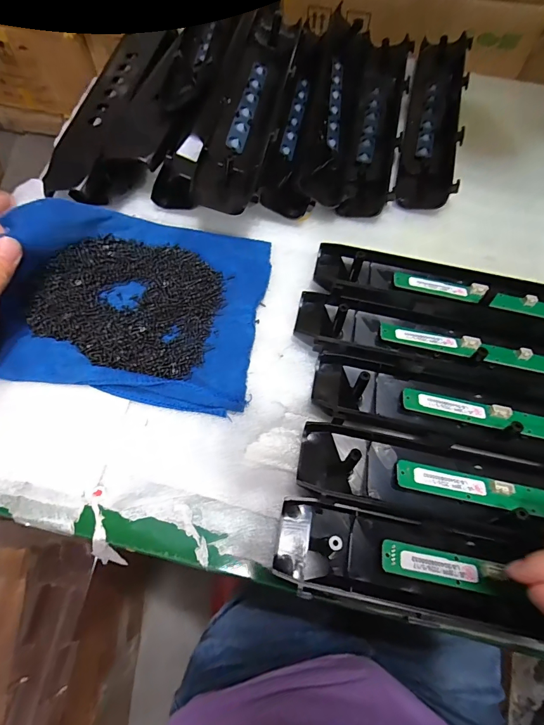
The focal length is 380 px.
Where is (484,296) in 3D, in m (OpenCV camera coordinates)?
(0.171, -0.053, 0.303)

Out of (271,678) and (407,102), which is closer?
(271,678)

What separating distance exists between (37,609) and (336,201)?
1.862 ft

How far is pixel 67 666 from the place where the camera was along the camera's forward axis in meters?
0.427

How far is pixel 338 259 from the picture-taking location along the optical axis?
34.1cm

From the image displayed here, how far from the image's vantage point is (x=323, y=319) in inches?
12.45

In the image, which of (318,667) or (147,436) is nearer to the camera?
(147,436)

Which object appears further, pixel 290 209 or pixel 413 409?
pixel 290 209

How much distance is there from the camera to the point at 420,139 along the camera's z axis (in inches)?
15.87

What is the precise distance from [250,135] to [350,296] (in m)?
0.181

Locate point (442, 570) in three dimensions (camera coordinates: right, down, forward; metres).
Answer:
(0.109, 0.133, 0.241)

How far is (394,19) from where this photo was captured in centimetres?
78.3

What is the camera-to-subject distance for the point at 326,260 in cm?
33.7

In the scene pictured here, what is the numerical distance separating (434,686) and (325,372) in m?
0.336

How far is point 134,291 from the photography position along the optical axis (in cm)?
32.1

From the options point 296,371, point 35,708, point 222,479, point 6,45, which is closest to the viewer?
point 222,479

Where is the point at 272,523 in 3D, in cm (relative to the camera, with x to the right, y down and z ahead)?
(0.0, 11.1, 26.0)

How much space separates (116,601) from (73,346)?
66.3 cm

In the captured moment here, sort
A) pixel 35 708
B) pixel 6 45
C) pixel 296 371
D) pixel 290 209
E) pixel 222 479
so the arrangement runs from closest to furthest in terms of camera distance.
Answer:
pixel 222 479, pixel 296 371, pixel 290 209, pixel 35 708, pixel 6 45

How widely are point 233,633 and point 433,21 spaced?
3.679ft

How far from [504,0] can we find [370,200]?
2.490ft

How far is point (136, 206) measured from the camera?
0.355 m

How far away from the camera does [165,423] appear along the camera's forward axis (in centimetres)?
28.4
